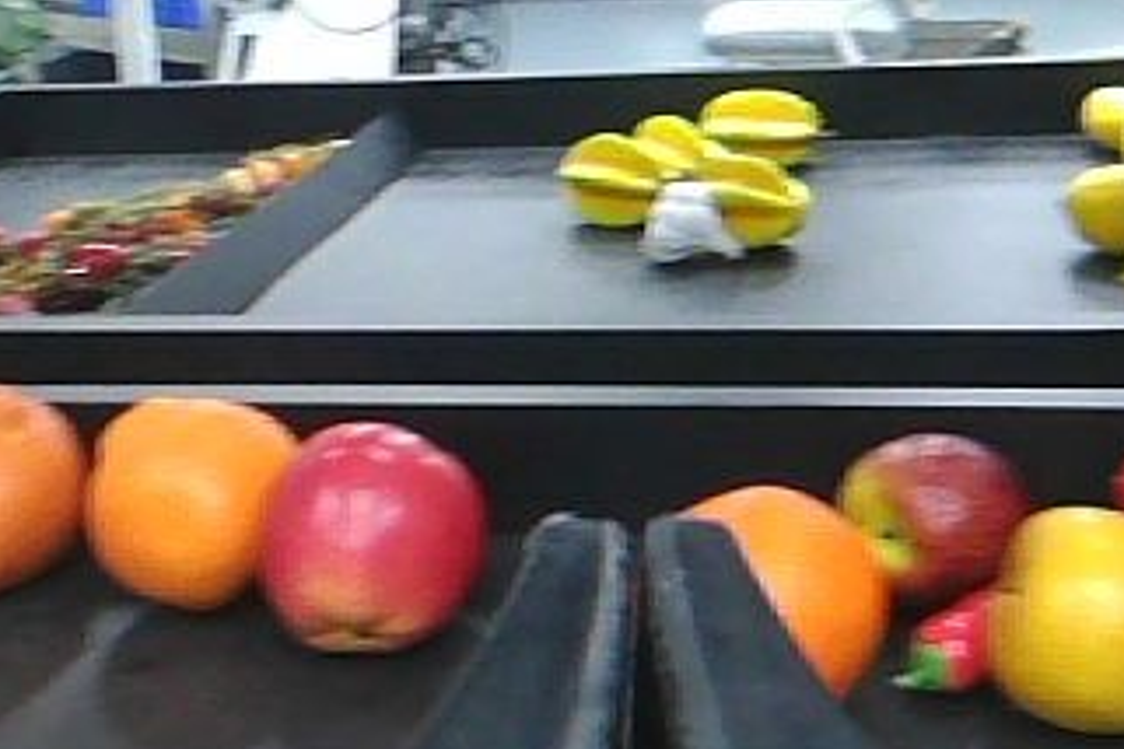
Set the gripper width for the red apple located at x=365, y=533: how wide is it? (Unit: m) Answer: roughly 0.095 m
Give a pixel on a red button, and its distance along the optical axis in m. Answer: There isn't a red button in this view.
